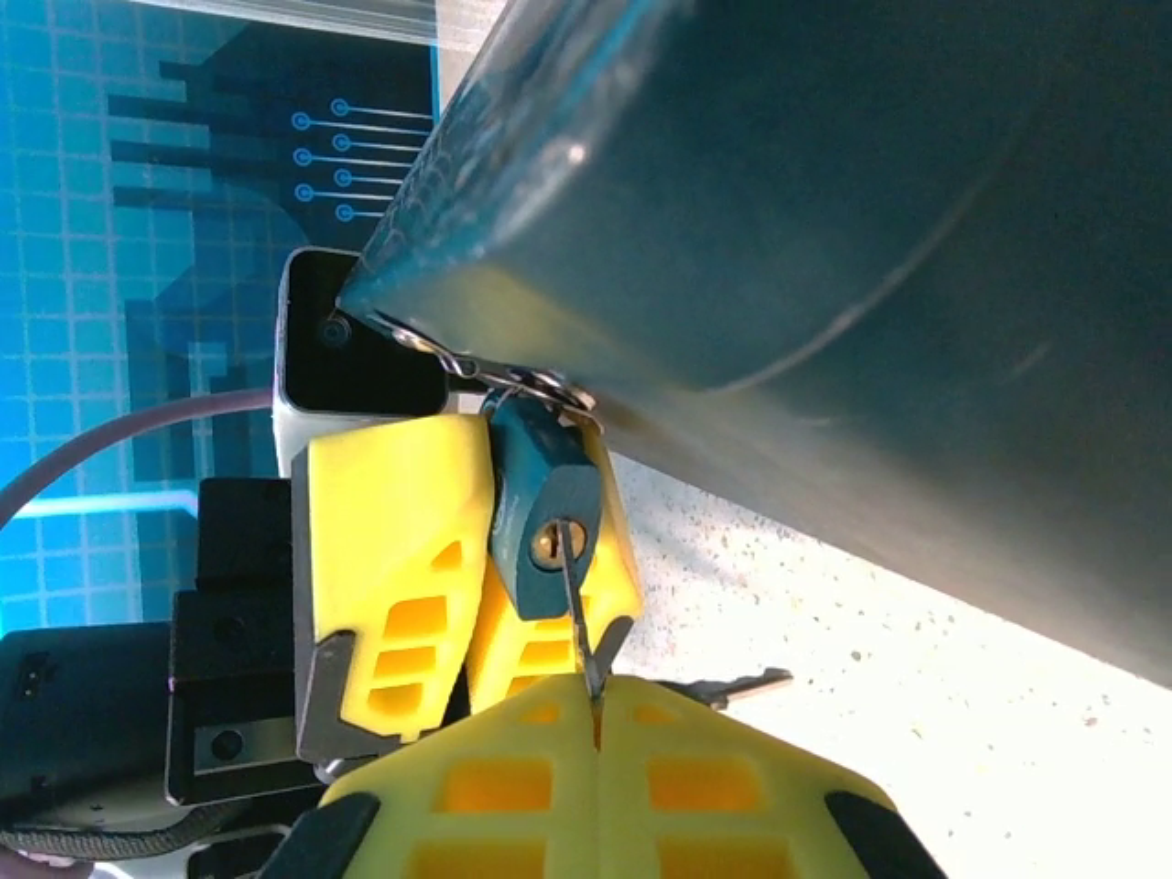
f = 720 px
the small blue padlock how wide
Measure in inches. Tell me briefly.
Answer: Something like 0.6 in.
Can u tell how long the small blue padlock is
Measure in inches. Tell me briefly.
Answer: About 1.3 in.
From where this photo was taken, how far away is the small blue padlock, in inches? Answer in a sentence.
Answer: It's roughly 3.8 in from the lens.
